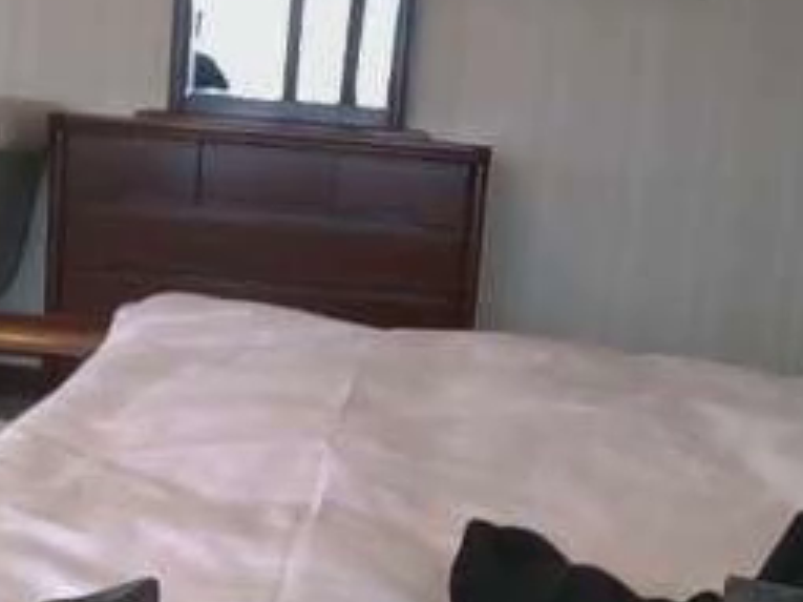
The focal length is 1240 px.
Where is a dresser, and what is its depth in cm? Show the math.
Position in the image: (354, 225)
Edge pixels: (48, 212), (482, 230)
Apparent span = sqrt((482 - 48)^2 + (230 - 212)^2) = 434 px
True span: about 114.7 cm
Depth = focal length * true span / apparent span = 1240 * 114.7 / 434 = 327.7 cm
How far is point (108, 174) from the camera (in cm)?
326.1
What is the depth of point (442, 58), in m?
3.683
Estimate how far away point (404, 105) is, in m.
3.671
